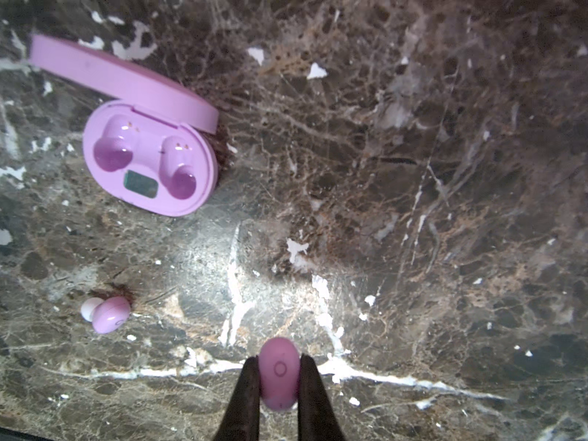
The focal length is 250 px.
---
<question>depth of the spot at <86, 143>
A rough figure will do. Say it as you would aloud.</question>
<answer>Ten centimetres.</answer>
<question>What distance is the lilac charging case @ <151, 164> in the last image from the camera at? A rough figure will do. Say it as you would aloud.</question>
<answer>Eleven centimetres.</answer>
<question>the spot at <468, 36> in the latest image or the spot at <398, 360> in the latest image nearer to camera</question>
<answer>The spot at <468, 36> in the latest image.</answer>
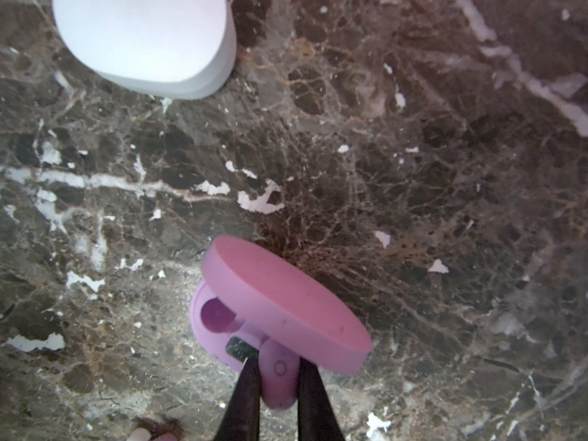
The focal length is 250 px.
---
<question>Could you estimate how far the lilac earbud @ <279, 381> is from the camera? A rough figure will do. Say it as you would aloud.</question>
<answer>Eight centimetres.</answer>
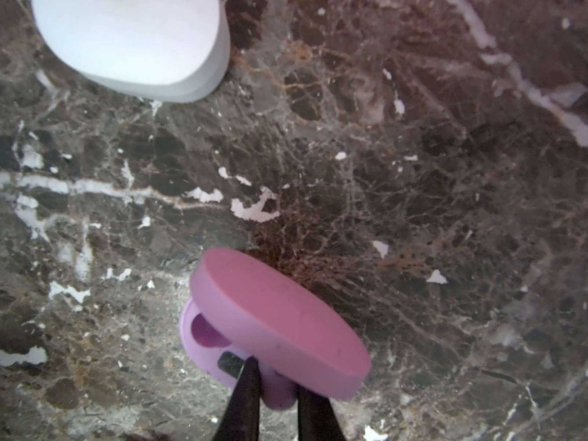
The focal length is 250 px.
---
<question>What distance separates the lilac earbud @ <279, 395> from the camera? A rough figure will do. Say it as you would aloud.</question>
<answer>Eight centimetres.</answer>
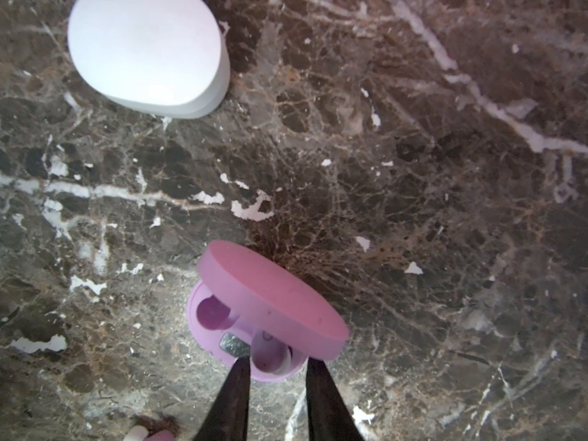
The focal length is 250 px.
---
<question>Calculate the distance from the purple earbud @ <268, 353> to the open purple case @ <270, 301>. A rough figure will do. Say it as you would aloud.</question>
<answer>Four centimetres.</answer>
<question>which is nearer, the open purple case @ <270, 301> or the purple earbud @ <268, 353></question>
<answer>The open purple case.</answer>
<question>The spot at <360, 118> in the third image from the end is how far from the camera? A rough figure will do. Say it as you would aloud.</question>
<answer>Eleven centimetres.</answer>
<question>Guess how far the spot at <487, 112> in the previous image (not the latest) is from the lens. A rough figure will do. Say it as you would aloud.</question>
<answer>Eleven centimetres.</answer>
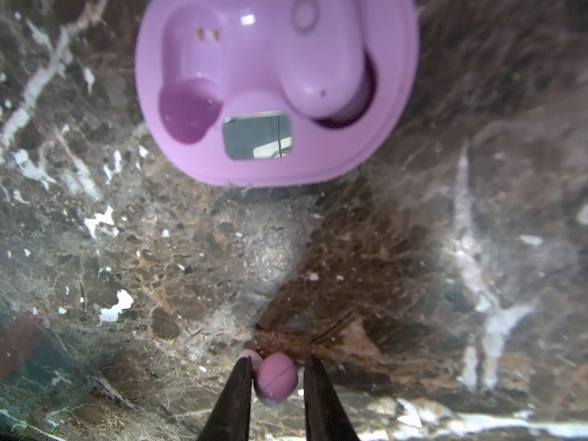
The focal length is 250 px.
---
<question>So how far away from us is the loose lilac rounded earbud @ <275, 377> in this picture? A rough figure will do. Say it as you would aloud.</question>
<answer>Eight centimetres.</answer>
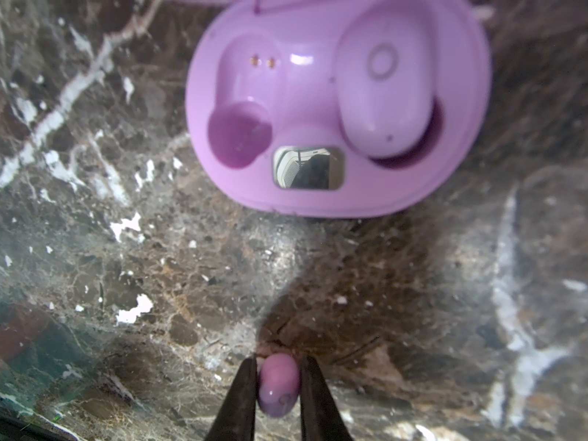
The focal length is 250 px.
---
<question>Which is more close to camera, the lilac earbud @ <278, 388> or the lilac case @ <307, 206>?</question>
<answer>The lilac case.</answer>
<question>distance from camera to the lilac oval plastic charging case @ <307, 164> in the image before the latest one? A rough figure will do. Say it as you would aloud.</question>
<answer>Five centimetres.</answer>
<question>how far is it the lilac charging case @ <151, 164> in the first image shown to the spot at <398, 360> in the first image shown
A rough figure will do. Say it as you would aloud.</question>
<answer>Seventeen centimetres.</answer>
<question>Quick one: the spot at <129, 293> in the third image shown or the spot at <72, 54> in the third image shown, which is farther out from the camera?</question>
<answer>The spot at <129, 293> in the third image shown.</answer>
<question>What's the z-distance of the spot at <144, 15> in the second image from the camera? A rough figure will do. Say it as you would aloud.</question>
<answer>Eight centimetres.</answer>
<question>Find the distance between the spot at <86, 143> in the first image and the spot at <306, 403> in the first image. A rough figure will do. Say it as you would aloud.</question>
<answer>Thirteen centimetres.</answer>
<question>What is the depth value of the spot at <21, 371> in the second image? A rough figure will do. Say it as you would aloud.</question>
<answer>Twelve centimetres.</answer>
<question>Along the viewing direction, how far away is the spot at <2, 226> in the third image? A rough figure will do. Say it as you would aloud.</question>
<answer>Ten centimetres.</answer>
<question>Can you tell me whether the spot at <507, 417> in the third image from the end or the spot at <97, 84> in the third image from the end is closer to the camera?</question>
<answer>The spot at <97, 84> in the third image from the end.</answer>
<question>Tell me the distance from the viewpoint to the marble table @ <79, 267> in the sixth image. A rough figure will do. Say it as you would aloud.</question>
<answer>Twelve centimetres.</answer>
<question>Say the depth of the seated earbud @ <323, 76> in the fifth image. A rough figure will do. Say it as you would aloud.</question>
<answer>Four centimetres.</answer>
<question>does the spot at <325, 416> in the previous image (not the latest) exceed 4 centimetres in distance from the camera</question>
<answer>Yes.</answer>
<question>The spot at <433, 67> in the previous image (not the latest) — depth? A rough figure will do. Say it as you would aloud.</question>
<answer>Six centimetres.</answer>
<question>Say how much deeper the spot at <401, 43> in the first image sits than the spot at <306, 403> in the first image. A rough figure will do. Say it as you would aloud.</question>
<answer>Five centimetres.</answer>
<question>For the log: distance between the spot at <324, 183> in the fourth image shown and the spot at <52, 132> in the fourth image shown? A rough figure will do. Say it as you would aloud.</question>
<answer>Fourteen centimetres.</answer>
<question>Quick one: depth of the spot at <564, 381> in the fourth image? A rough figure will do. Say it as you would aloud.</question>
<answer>Thirteen centimetres.</answer>
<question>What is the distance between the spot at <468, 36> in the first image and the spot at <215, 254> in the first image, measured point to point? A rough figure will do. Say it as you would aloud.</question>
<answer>Fifteen centimetres.</answer>
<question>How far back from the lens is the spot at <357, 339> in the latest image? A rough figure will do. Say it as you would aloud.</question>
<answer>Nine centimetres.</answer>
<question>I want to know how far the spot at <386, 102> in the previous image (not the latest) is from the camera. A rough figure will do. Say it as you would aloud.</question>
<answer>Five centimetres.</answer>
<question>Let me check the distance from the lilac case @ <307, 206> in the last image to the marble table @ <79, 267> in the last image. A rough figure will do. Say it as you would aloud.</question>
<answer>Thirteen centimetres.</answer>
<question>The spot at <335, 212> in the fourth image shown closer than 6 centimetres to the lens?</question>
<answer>No.</answer>
